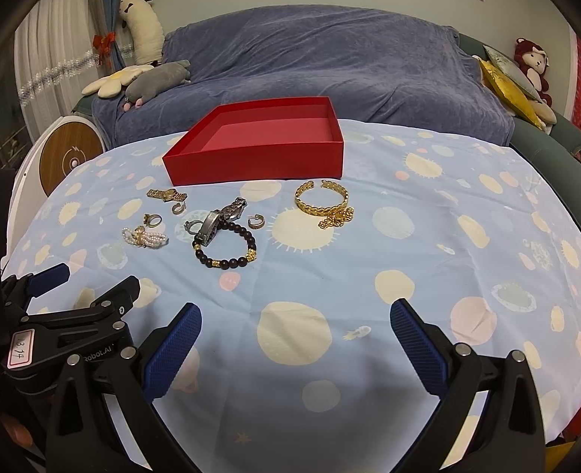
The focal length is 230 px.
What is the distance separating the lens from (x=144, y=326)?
158 mm

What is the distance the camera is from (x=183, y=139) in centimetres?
31.6

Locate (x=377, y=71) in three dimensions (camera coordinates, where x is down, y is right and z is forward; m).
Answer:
(-0.826, 0.430, 0.881)

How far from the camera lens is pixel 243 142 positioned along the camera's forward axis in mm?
376

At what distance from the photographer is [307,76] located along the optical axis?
815mm

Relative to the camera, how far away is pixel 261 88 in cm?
79.3

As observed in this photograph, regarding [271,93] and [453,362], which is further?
[271,93]

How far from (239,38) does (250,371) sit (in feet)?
5.173

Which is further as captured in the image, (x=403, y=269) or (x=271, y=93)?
(x=271, y=93)

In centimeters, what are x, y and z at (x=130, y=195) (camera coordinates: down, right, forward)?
(-6.4, -25.7, 30.2)

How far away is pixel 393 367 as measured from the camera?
12.8cm

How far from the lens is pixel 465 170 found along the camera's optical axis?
11.55 inches

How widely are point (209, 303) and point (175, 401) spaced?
85 millimetres

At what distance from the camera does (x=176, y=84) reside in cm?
101.9

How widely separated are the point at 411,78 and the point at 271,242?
3.802 ft

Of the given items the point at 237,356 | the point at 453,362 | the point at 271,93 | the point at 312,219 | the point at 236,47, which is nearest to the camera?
the point at 453,362

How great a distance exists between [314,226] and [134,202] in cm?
26.7

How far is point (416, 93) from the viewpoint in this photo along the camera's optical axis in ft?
2.330

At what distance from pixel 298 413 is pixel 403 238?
17.7 centimetres

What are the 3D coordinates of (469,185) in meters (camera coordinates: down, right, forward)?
(-0.076, 0.268, 0.264)

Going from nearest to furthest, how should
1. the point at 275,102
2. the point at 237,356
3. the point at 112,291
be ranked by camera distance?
1. the point at 112,291
2. the point at 237,356
3. the point at 275,102

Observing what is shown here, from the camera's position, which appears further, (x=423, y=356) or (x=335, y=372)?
(x=335, y=372)

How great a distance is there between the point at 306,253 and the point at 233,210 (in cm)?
9.5
